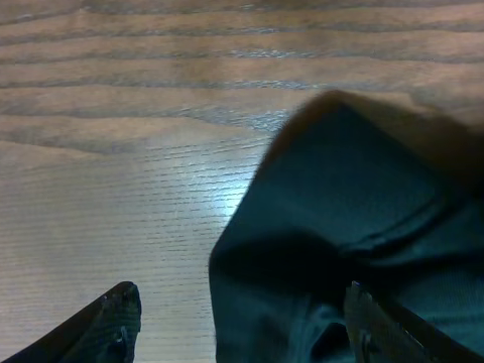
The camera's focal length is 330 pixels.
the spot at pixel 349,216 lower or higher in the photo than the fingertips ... higher
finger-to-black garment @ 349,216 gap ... 10.2 cm
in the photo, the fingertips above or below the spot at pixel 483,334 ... above
